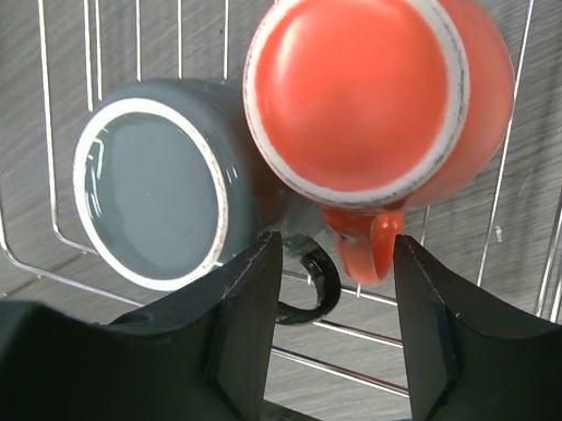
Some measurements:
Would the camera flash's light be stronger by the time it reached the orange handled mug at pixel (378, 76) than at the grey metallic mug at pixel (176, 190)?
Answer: yes
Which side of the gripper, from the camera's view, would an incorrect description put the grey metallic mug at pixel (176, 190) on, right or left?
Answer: right
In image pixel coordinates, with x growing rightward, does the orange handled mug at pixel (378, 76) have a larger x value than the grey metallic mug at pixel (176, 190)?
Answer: yes
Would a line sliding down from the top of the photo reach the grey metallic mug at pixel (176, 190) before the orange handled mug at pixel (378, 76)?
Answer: no
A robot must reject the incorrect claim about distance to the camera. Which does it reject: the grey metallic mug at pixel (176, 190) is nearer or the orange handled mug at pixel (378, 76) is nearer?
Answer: the grey metallic mug is nearer
